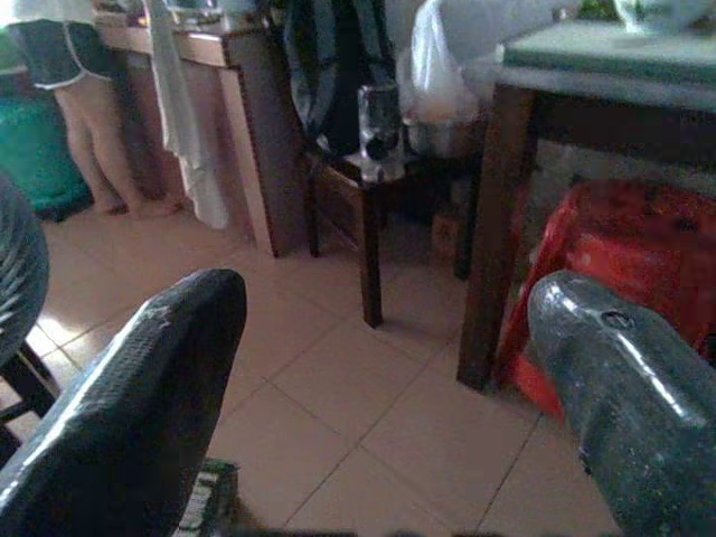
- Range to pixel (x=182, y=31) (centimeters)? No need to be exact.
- 116 centimeters
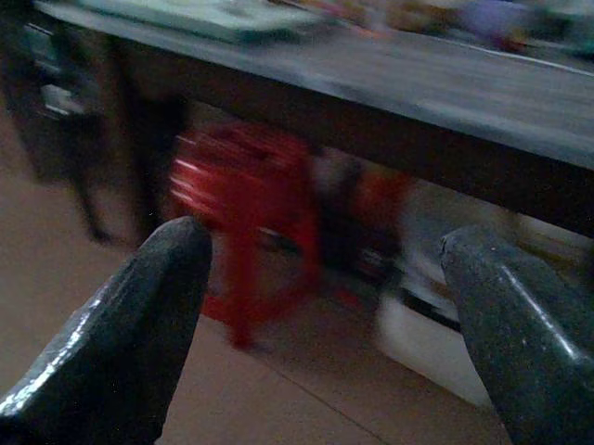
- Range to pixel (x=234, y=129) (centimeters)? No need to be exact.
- 87 centimeters
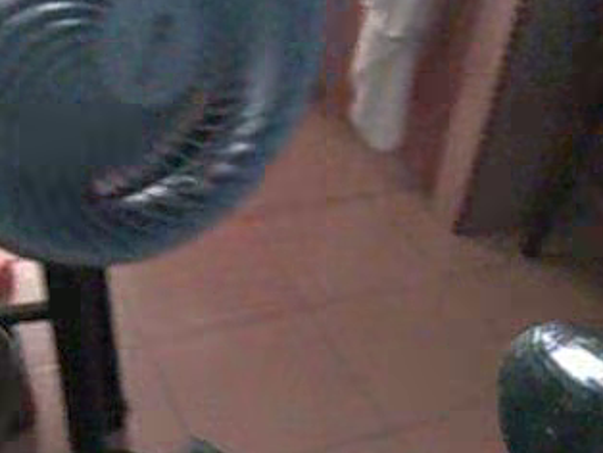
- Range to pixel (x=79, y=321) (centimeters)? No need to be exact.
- 63 centimeters
